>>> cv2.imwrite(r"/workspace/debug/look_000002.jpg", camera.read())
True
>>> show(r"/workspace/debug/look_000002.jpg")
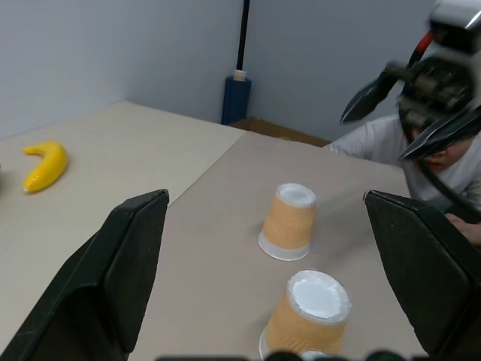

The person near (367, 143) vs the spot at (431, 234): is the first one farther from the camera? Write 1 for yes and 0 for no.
1

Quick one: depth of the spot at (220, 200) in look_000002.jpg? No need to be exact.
19 inches

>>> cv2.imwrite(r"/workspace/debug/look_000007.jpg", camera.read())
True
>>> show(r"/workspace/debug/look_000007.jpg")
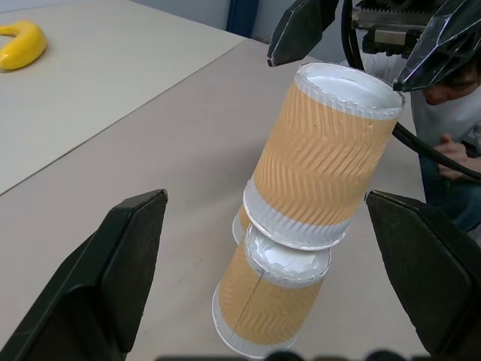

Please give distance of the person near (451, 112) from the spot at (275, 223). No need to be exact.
39 inches

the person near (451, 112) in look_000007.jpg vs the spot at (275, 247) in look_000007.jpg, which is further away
the person near (451, 112) in look_000007.jpg

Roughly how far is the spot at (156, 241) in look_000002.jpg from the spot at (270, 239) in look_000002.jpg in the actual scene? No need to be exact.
12 inches

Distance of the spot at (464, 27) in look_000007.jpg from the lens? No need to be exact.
4 inches

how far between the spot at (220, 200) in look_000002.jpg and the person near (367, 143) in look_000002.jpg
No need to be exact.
25 inches

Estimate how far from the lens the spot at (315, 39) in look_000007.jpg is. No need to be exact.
6 inches

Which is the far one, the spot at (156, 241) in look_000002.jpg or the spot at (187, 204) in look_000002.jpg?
the spot at (187, 204) in look_000002.jpg

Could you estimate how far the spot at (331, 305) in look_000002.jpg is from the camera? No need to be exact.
9 inches

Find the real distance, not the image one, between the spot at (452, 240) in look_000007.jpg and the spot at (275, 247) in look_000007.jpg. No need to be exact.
4 inches

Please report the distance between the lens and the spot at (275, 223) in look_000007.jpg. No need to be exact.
6 inches

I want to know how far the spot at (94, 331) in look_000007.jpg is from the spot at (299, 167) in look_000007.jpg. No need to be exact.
4 inches

